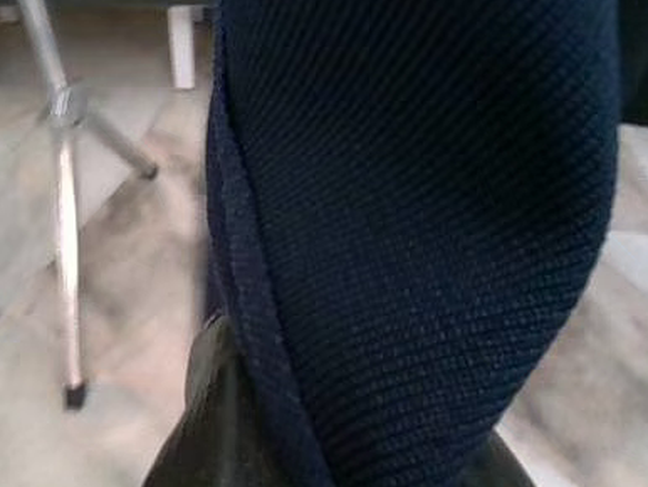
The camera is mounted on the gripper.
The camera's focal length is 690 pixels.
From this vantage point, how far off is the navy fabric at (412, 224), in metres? about 0.061 metres
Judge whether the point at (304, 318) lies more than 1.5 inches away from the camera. yes
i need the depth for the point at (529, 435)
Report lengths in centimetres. about 85.2 centimetres
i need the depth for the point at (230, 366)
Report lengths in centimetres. about 6.4 centimetres
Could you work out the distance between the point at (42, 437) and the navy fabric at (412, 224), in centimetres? about 83.6 centimetres
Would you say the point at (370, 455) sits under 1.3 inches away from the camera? no
